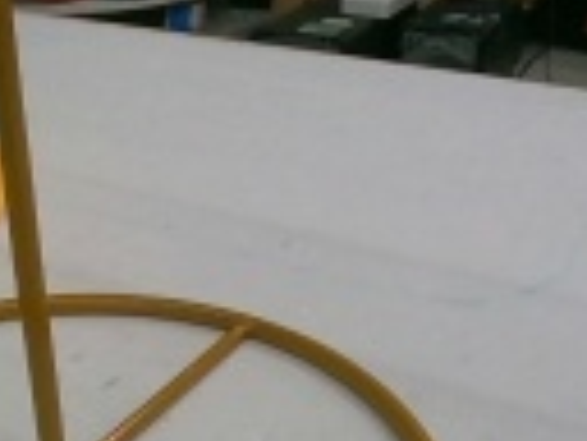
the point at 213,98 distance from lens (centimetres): 43.5
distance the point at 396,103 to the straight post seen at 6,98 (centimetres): 28.3
